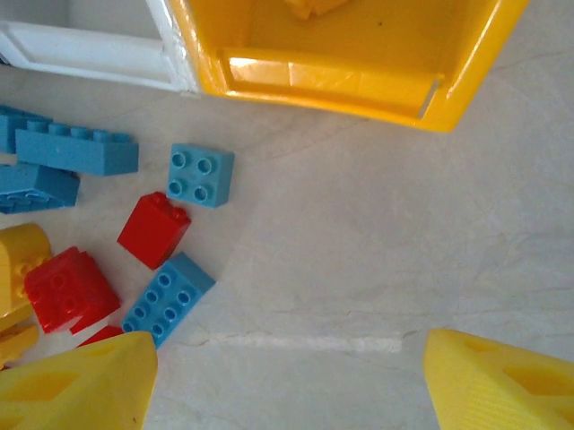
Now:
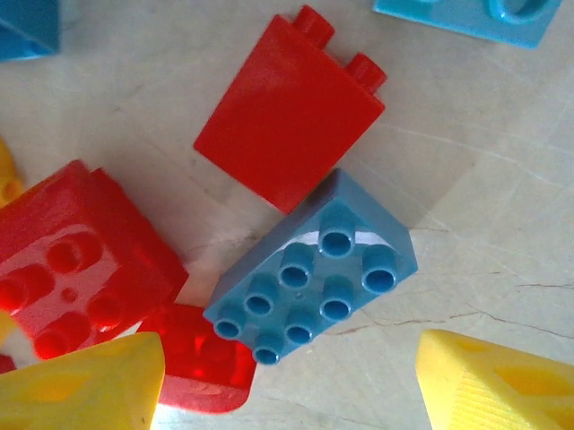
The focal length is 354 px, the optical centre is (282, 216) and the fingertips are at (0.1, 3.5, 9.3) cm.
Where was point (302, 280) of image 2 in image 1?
[154, 298]
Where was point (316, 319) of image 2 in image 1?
[163, 320]
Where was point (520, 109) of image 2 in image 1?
[243, 227]
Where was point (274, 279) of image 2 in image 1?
[146, 299]
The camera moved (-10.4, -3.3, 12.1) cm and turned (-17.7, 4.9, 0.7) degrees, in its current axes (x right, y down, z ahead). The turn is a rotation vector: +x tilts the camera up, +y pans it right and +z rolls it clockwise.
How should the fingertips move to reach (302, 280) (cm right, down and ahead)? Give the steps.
Same point in image 1: (154, 298)
Lens distortion: small
Corrected for the turn = (154, 298) rotated by (17.7, -4.9, -0.7) degrees = (122, 190)
Shift in x = 122 - 302 = -180 px
Pixels from centre = 122 - 282 = -160 px
Depth = (focal length * move right - pixels from centre * move ahead) / shift = (354 * (-10.4) - (-160) * 12.1) / (-180) = (-3681.6 - (-1936)) / (-180) = -1745.6 / (-180) = 9.7 cm
Right of the camera = (x - centre x) * depth / focal length = (302 - 282) * 9.7 / 354 = 0.5 cm
Down from the camera = (y - centre y) * depth / focal length = (280 - 216) * 9.7 / 354 = 1.8 cm
Offset = (right, down, depth) - fingertips = (0.5, 1.8, 9.7) - (0.1, 3.5, 9.3) = (0.4, -1.7, 0.4) cm
Between the fingers? maybe
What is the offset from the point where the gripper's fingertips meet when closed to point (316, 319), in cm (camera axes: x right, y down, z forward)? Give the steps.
Same point in image 1: (163, 320)
Lens distortion: small
Corrected for the turn = (163, 320) rotated by (17.7, -4.9, -0.7) degrees = (134, 211)
Shift in x = 134 - 316 = -182 px
Pixels from centre = 134 - 282 = -148 px
Depth = (focal length * move right - pixels from centre * move ahead) / shift = (354 * (-10.4) - (-148) * 12.1) / (-182) = (-3681.6 - (-1790.8)) / (-182) = -1890.8 / (-182) = 10.4 cm
Right of the camera = (x - centre x) * depth / focal length = (316 - 282) * 10.4 / 354 = 1.0 cm
Down from the camera = (y - centre y) * depth / focal length = (319 - 216) * 10.4 / 354 = 3.0 cm
Offset = (right, down, depth) - fingertips = (1.0, 3.0, 10.4) - (0.1, 3.5, 9.3) = (0.9, -0.5, 1.1) cm
Between the fingers? maybe
